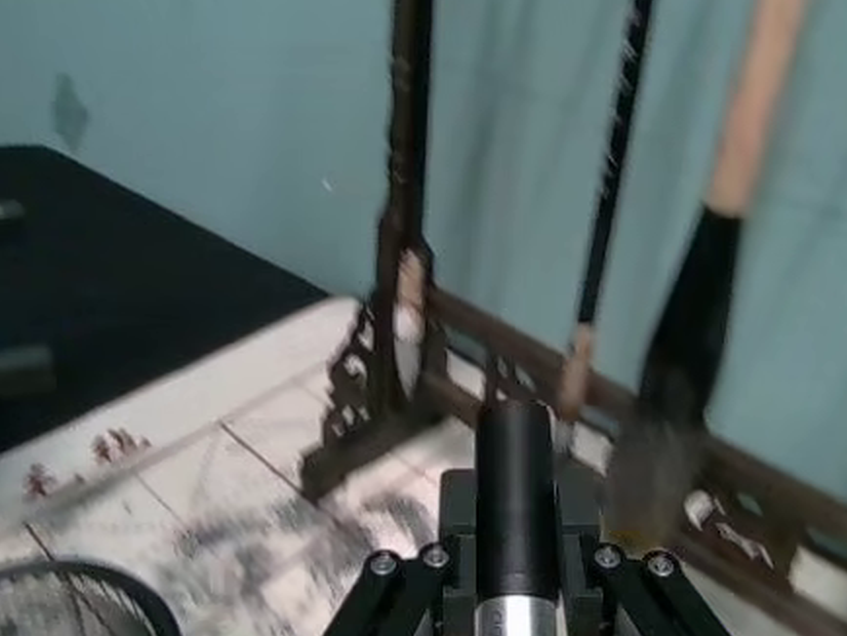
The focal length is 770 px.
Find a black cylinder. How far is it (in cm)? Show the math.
Position in the image: (516, 504)
Edges: (518, 402), (518, 594)
Apparent size = 594 − 402 = 192 px
True size ≈ 3.9 cm
Distance from the camera = focal length × true size ÷ apparent size = 770 × 3.9 ÷ 192 = 15.6 cm
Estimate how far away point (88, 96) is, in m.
0.638
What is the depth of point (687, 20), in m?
0.336
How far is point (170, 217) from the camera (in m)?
0.560
